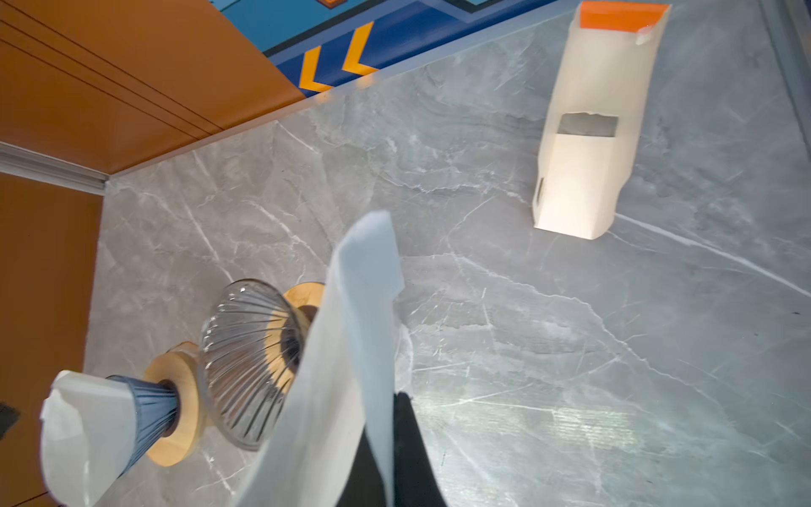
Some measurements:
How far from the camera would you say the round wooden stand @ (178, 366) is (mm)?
345 mm
